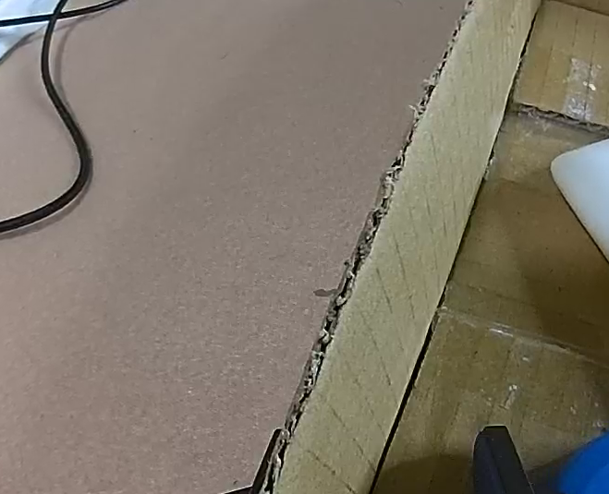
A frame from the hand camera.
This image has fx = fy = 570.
Looking through the camera, pixel 46,217 is about 19.2cm away.
From the lens, pixel 493,289 is about 14.3cm away.
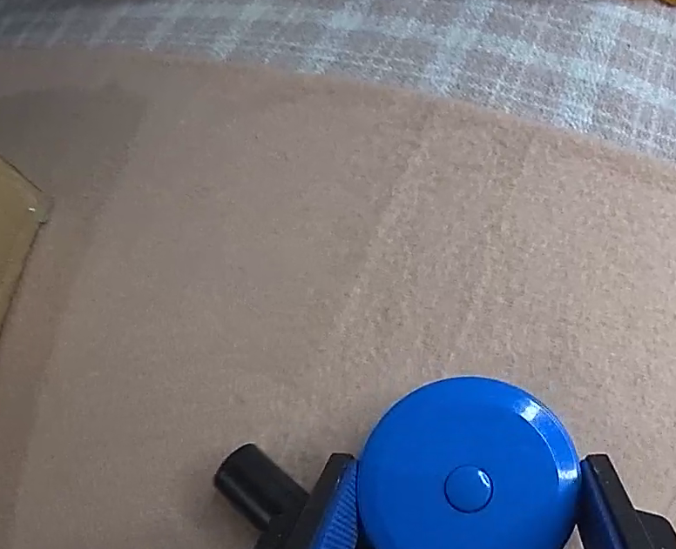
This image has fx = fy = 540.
Looking through the camera, pixel 367,56 is about 19.0cm away.
From the lens, pixel 645,122 is about 15.1cm away.
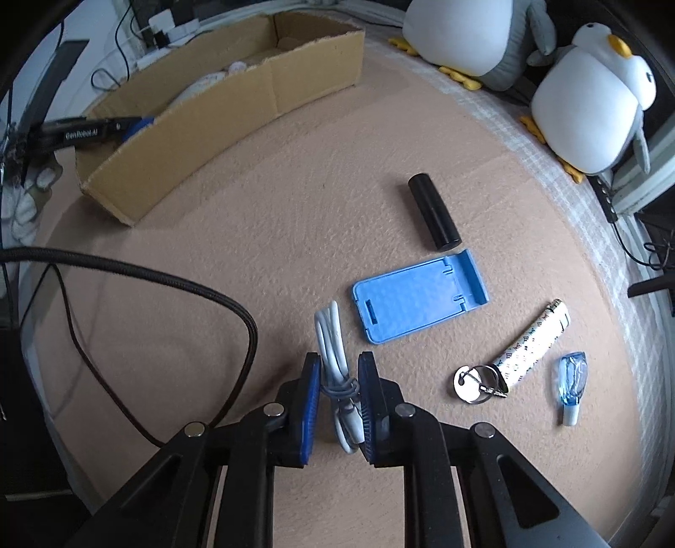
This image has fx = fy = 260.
Looking through the camera, pixel 423,201 is about 15.1cm away.
From the lens, pixel 377,395 is about 8.1cm away.
